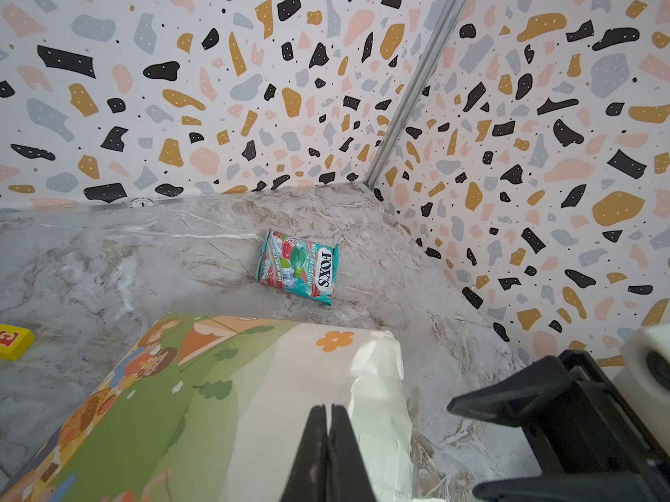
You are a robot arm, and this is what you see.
(1) depth check: the point at (x=611, y=291) beyond the point at (x=482, y=176)? (Y/N)
Solution: N
(2) The point at (x=611, y=291) from the point at (x=516, y=453), distance?
Solution: approx. 34.1 centimetres
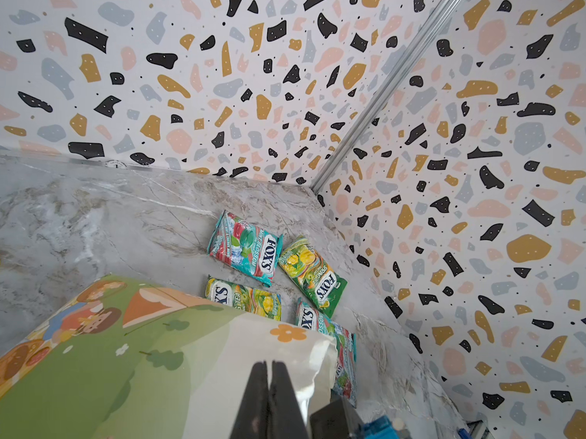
(3) depth check: the point at (x=544, y=343) beyond the point at (x=294, y=396)? (Y/N)
Solution: Y
(4) The point at (x=464, y=116) from the point at (x=544, y=343), distance?
Solution: approx. 48.8 centimetres
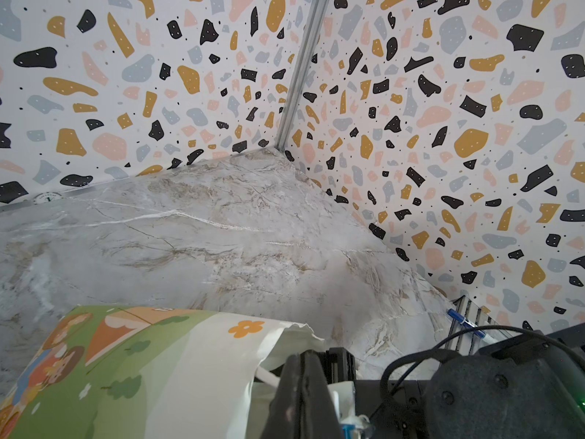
(5) The point at (x=43, y=20) from the point at (x=375, y=125), distance?
Solution: approx. 65.1 centimetres
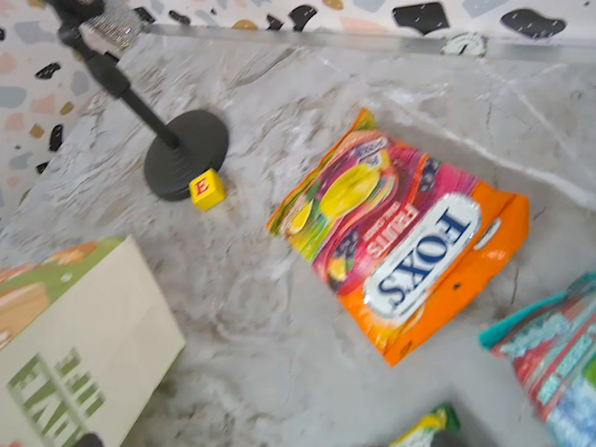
(6) The point at (x=84, y=124) from the point at (x=45, y=80), distance?
Solution: approx. 11.5 centimetres
